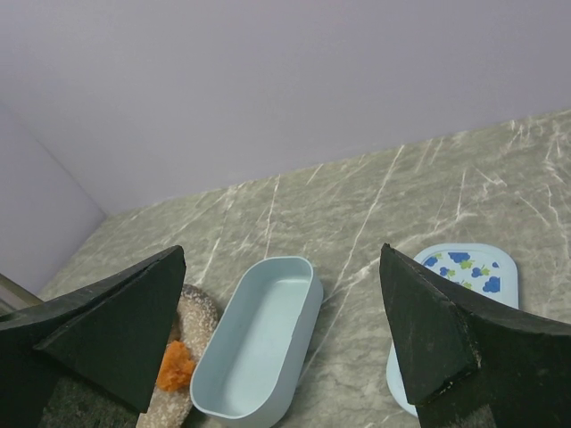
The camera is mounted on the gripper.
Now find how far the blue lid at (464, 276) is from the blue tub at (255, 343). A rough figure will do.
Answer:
24 cm.
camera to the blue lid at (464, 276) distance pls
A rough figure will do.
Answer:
35 cm.
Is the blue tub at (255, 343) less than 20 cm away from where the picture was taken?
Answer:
No.
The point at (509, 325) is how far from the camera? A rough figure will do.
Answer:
7 cm.
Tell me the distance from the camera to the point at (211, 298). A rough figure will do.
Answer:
50 cm.
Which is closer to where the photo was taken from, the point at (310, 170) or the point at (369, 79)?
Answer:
The point at (369, 79).
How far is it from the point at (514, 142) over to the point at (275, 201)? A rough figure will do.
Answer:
38 cm.
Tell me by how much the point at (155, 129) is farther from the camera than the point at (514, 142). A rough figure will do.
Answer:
24 cm.
